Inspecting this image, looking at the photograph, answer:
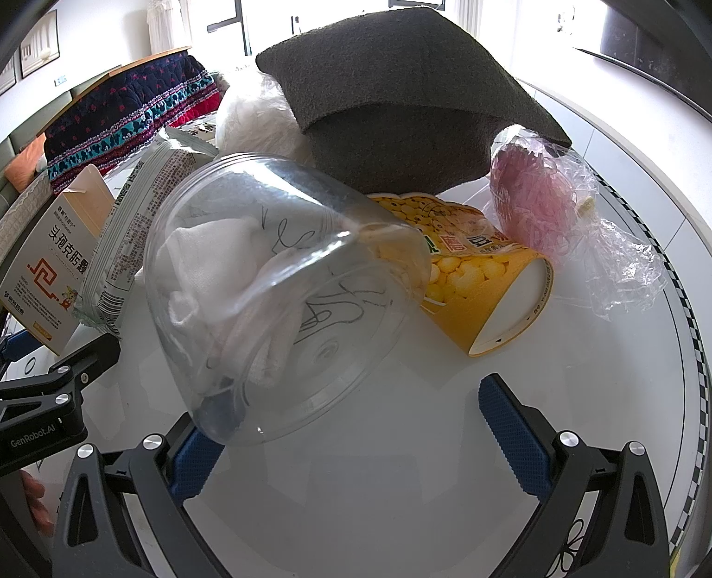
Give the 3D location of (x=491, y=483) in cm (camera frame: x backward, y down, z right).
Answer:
(-7.1, 6.5, 4.5)

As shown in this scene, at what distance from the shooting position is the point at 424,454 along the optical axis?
0.260 ft

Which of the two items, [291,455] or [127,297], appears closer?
[291,455]

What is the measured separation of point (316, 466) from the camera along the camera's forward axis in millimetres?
77

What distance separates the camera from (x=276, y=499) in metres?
0.069

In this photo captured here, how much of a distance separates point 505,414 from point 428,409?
0.027 m

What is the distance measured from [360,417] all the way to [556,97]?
5.719 feet

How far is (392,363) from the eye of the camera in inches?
4.02

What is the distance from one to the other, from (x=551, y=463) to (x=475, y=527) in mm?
36

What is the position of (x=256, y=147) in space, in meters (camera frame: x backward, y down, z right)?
(-0.118, -0.068, -0.048)

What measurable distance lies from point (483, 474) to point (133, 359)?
14.8 centimetres

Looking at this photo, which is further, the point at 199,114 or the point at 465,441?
the point at 199,114

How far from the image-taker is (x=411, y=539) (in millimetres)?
61

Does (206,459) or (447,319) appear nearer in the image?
(206,459)

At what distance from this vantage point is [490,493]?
0.224 feet

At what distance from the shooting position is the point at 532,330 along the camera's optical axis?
0.355 feet

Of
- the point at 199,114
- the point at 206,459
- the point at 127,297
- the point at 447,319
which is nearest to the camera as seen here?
the point at 206,459

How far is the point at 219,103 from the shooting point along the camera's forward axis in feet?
4.597

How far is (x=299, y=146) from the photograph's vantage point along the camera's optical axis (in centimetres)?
11.7

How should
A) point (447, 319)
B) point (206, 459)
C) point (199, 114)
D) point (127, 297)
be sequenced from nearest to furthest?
point (206, 459) < point (447, 319) < point (127, 297) < point (199, 114)

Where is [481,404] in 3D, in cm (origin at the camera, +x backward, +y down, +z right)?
(-8.9, 4.1, 4.5)

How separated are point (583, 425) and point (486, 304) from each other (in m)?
0.073

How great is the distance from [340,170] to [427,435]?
112mm
